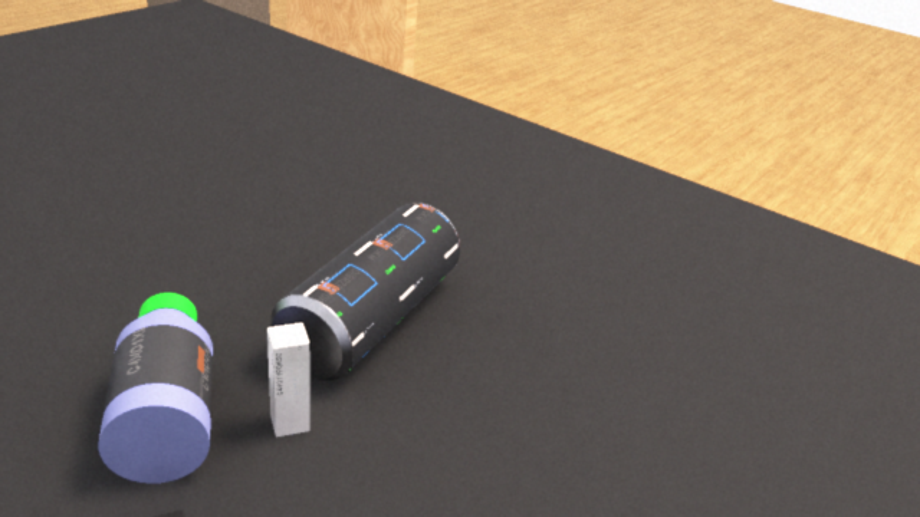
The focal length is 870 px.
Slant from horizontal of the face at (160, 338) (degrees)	3°
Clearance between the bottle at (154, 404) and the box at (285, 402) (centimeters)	2.8 centimeters
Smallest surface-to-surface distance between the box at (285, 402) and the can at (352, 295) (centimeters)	2.1 centimeters
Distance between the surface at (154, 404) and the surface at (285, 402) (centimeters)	6.7 centimeters
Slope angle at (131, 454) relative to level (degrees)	90°
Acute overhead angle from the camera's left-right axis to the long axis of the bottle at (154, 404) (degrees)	77°
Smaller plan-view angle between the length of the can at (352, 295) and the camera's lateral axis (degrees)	63°
